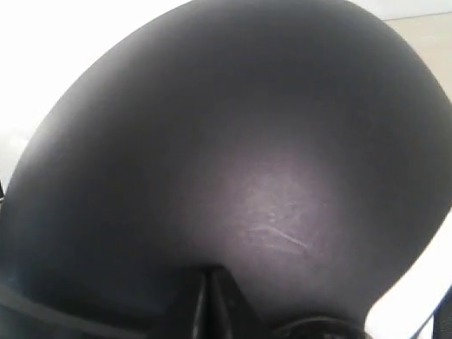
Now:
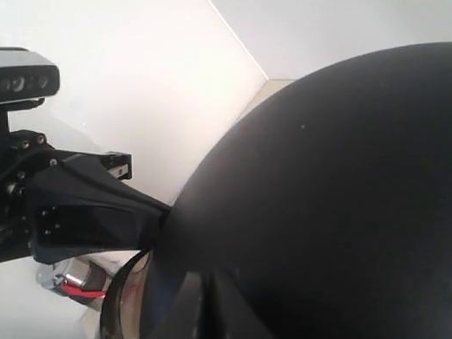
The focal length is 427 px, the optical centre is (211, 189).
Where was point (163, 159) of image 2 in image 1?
hidden
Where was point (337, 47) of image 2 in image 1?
out of view
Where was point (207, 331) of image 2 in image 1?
on the gripper
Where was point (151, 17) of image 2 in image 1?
out of view
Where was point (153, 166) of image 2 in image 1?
hidden
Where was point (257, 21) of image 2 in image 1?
out of view
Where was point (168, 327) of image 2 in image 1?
on the gripper
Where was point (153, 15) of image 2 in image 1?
out of view
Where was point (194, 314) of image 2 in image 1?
on the gripper
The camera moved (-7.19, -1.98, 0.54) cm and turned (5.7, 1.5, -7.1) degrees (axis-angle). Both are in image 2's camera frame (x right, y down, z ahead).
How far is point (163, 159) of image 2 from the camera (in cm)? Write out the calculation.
Same point in image 1: hidden, so can't triangulate
Estimated depth ~ 91.3 cm
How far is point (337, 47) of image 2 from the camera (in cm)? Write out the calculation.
Same point in image 1: out of view, so can't triangulate
Estimated depth ~ 75.1 cm
